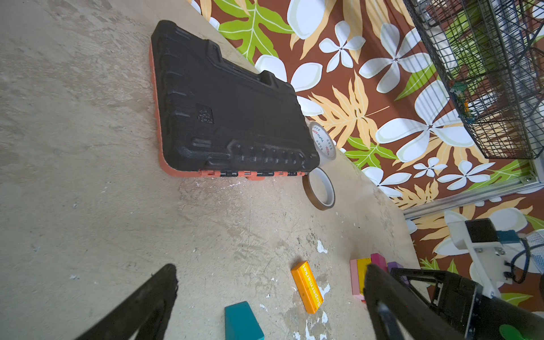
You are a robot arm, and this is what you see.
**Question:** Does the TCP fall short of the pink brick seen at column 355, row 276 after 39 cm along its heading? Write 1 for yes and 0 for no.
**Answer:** 0

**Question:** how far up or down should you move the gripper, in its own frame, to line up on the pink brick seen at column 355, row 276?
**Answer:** down by 25.5 cm

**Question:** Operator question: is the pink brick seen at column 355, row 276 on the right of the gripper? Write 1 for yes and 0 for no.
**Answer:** 1

